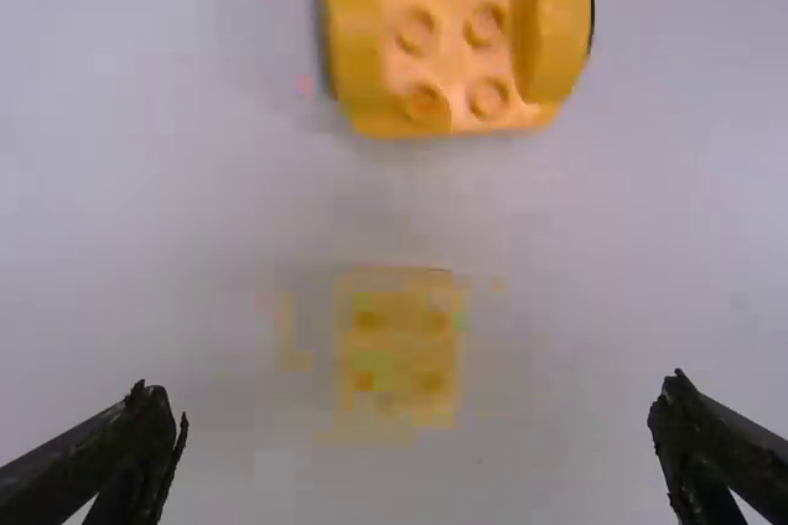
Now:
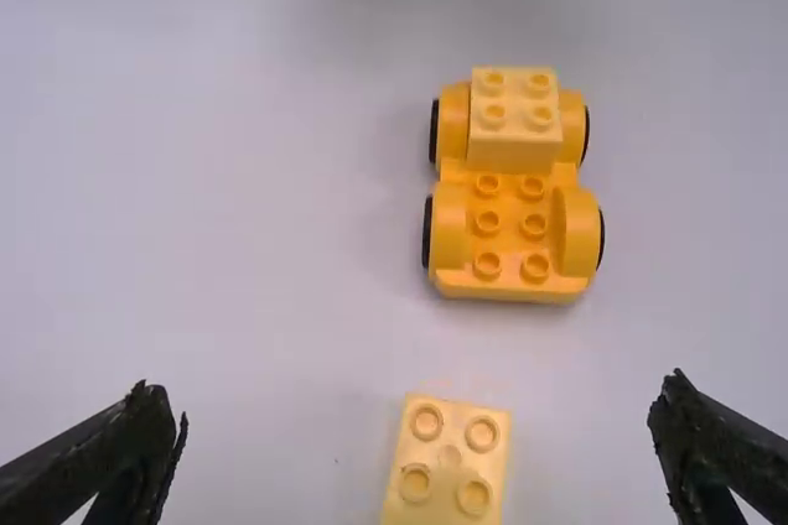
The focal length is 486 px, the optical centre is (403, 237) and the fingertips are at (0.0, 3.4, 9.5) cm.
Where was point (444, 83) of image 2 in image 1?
out of view
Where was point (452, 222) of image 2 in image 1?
[365, 40]
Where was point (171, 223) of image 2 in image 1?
out of view
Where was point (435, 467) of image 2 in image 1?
[384, 359]
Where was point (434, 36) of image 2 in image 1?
out of view
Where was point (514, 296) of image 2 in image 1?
[461, 136]
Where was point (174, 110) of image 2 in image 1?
out of view
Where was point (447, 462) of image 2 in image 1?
[397, 355]
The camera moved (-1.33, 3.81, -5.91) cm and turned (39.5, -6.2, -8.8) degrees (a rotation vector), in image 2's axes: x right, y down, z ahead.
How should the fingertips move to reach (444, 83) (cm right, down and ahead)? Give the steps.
Same point in image 1: out of view, so can't triangulate
Estimated depth ≈ 23.5 cm
Right of the camera = (x - centre x) * depth / focal length = (444 - 403) * 23.5 / 486 = 2.0 cm
Down from the camera = (y - centre y) * depth / focal length = (83 - 237) * 23.5 / 486 = -7.4 cm
Offset = (right, down, depth) - fingertips = (2.0, -7.4, 23.5) - (0.0, 3.4, 9.5) = (2.0, -10.8, 14.0) cm
Would the fingertips close on that exact spot? no
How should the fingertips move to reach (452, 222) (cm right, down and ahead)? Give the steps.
Same point in image 1: (365, 40)
Lens distortion: small
Corrected for the turn = (365, 40) rotated by (-39.5, 6.2, 8.8) degrees = (423, 389)
Shift in y = 389 - 222 = 167 px
Pixels from centre = 389 - 237 = 152 px
Depth = (focal length * move down - pixels from centre * move ahead) / shift = (486 * 3.81 - 152 * (-5.91)) / 167 = (1851.66 - (-898.32)) / 167 = 2749.98 / 167 = 16.5 cm
Right of the camera = (x - centre x) * depth / focal length = (452 - 403) * 16.5 / 486 = 1.7 cm
Down from the camera = (y - centre y) * depth / focal length = (222 - 237) * 16.5 / 486 = -0.5 cm
Offset = (right, down, depth) - fingertips = (1.7, -0.5, 16.5) - (0.0, 3.4, 9.5) = (1.7, -3.9, 7.0) cm
Would the fingertips close on that exact spot? no
